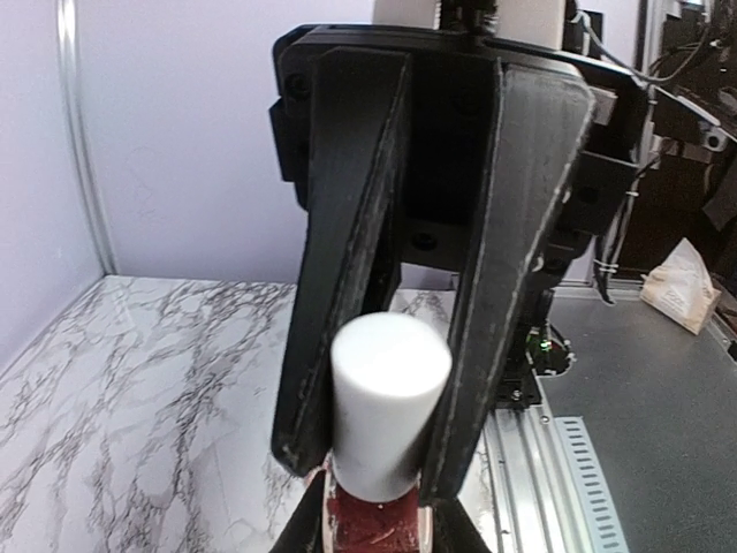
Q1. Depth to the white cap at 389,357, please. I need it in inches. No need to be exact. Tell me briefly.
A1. The camera sees the white cap at 389,357 at a depth of 2 in.

